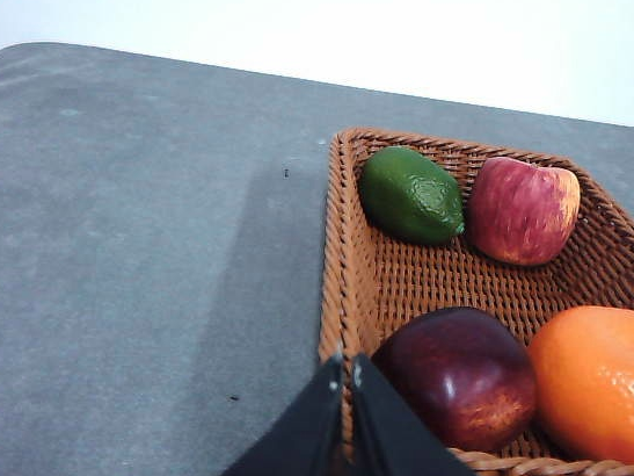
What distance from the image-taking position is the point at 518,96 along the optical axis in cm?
70.8

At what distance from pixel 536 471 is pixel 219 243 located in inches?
9.99

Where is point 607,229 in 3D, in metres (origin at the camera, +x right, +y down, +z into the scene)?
(0.190, -0.006, 0.334)

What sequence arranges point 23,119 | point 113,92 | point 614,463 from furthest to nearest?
point 113,92, point 23,119, point 614,463

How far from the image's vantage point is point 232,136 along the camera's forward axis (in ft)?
1.71

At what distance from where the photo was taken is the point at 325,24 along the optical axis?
2.189 ft

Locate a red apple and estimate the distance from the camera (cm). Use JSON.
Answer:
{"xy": [524, 209], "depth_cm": 32.4}

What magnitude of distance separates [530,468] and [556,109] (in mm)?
661

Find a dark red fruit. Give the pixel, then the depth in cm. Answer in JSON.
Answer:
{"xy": [460, 376], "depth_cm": 19.4}

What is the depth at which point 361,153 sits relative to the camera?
1.296 feet

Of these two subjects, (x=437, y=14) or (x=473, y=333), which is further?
(x=437, y=14)

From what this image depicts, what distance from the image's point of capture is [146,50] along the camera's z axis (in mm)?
695

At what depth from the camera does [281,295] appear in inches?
12.86

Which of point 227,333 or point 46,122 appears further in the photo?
point 46,122

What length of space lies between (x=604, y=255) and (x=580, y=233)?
0.03m

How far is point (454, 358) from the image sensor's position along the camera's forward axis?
198mm

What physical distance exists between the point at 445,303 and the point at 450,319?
0.11 metres

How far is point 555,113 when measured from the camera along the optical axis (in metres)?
0.72

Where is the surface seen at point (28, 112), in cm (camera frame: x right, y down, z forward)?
(-26.2, -11.5, 50.3)

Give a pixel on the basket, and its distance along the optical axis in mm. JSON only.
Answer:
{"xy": [396, 278], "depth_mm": 336}
